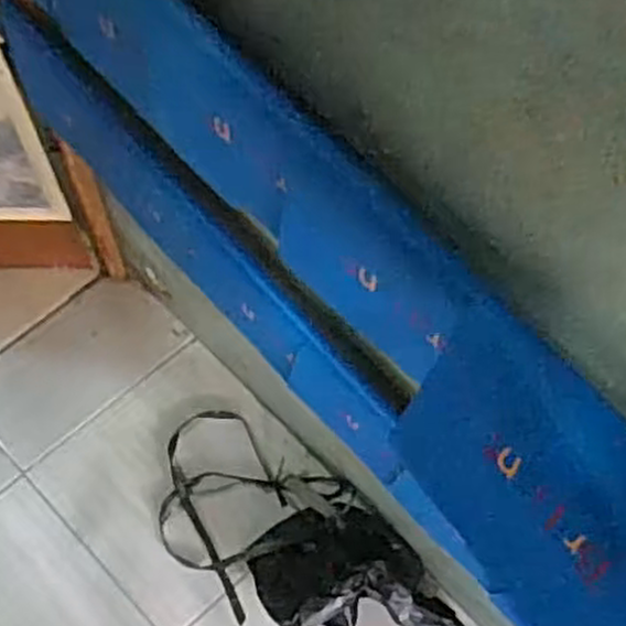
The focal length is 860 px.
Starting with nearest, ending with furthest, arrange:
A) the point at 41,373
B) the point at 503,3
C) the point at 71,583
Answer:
the point at 503,3 < the point at 71,583 < the point at 41,373

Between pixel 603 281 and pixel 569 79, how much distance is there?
147 millimetres

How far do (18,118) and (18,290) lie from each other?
1.283 feet

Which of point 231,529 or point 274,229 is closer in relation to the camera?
point 274,229

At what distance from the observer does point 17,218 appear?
1.53 meters

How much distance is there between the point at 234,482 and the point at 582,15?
1.14 m

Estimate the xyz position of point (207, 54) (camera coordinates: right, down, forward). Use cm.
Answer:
(-8.4, -20.4, 73.4)

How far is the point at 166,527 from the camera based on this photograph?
144.6cm

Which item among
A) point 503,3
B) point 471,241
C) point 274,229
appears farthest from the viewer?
point 274,229

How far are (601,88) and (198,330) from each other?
3.873ft

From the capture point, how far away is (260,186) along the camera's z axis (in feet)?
2.45

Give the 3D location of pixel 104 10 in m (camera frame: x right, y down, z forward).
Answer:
(-0.187, -0.266, 0.824)

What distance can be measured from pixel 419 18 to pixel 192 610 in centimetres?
108.3

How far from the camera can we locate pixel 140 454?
1505 mm

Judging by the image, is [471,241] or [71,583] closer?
[471,241]

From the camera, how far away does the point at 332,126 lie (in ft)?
2.21

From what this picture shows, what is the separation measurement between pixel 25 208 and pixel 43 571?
2.011ft

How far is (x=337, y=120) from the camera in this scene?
0.67 m

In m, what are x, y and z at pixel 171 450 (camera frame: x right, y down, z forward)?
(-0.251, 0.245, 1.509)

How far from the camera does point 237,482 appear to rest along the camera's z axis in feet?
4.83

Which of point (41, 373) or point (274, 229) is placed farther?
point (41, 373)

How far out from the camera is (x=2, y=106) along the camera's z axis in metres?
1.30

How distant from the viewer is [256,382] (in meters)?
1.57
